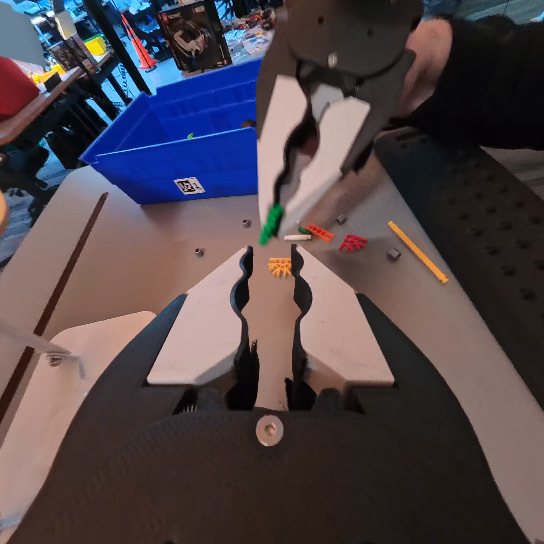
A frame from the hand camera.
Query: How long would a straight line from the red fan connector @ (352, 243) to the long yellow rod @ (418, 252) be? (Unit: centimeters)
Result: about 6 centimeters
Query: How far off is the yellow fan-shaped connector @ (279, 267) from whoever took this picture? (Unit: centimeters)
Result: about 26 centimeters
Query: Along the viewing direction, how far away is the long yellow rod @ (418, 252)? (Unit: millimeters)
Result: about 231 millimeters
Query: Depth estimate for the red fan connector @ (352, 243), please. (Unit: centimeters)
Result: about 26 centimeters
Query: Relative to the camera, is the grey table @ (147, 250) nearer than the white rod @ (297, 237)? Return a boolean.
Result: false
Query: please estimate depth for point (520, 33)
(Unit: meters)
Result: about 0.20 meters
